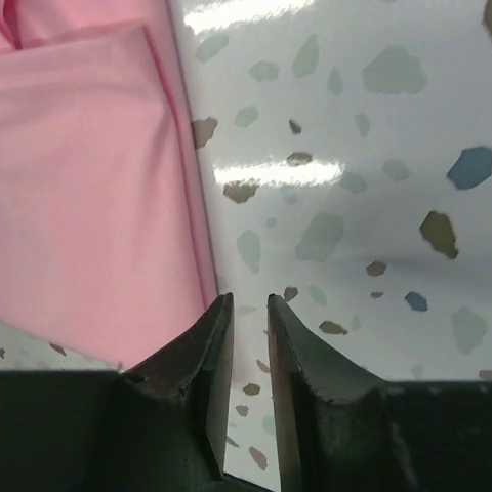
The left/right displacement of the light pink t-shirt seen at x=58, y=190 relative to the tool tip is 11.1 cm left.
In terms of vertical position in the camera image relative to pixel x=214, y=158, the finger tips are further down.
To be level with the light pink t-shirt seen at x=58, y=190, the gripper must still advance 9.5 cm.
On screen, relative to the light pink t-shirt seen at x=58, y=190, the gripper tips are lower.
